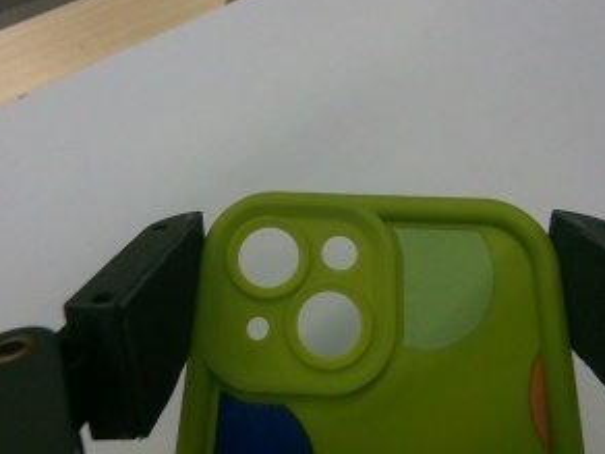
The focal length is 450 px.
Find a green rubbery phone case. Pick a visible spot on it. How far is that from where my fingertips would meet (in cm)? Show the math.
Where the fingertips would meet: at (375, 235), depth ≈ 11.4 cm
Green rubbery phone case: at (382, 341), depth ≈ 8.4 cm
Ahead = object depth - fingertip depth = 8.4 - 11.4 = -3.0 cm
Right of the fingertips ≈ -0.1 cm
Down from the fingertips ≈ 1.8 cm
Distance = √(ahead² + right² + down²) = √((-3.0)² + (-0.1)² + 1.8²) = 3.5 cm
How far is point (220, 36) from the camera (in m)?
0.251
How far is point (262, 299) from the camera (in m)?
0.087
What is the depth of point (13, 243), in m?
0.178
